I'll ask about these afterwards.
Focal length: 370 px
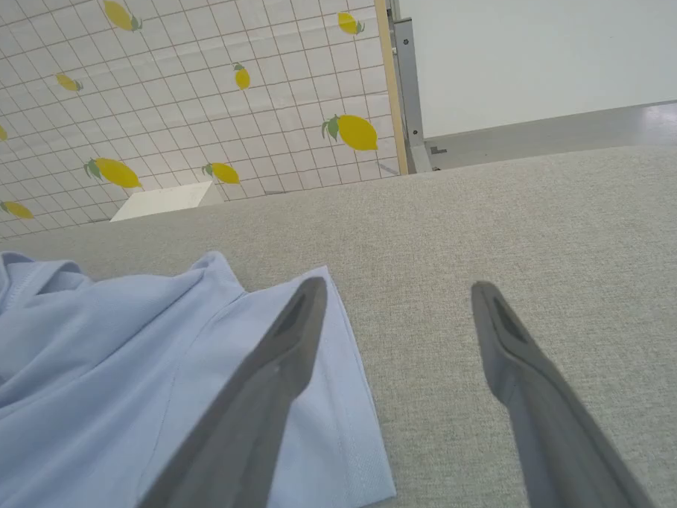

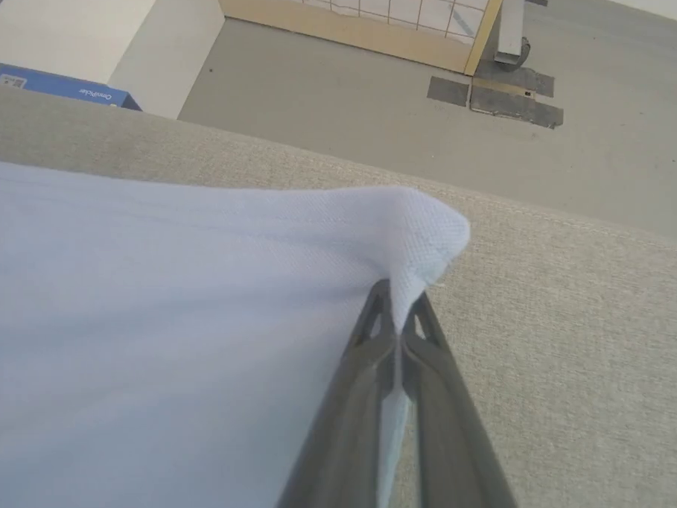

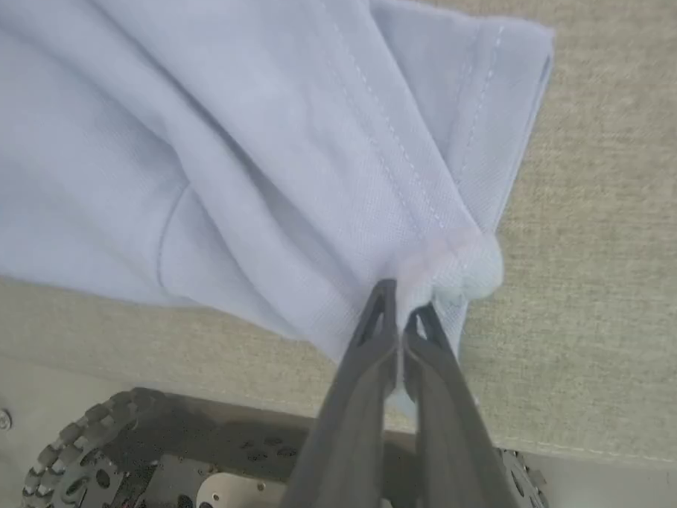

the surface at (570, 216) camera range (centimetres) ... 9
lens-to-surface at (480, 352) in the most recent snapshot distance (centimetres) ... 11
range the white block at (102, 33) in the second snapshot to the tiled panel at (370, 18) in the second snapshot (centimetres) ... 39
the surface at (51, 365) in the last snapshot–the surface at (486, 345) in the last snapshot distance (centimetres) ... 19
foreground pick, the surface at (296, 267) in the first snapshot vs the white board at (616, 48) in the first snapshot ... surface at (296, 267) in the first snapshot
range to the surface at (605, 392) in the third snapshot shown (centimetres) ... 9
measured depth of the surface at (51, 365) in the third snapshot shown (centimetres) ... 18
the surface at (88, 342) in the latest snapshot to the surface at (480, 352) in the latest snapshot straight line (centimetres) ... 17
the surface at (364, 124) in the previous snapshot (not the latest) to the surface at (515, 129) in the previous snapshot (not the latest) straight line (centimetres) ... 27
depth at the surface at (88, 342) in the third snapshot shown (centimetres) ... 17
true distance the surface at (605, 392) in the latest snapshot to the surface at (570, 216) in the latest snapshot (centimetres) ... 5
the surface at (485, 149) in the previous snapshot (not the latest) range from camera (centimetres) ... 60
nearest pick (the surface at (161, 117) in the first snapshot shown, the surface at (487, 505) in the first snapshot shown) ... surface at (487, 505) in the first snapshot shown
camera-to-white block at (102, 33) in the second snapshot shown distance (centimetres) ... 52
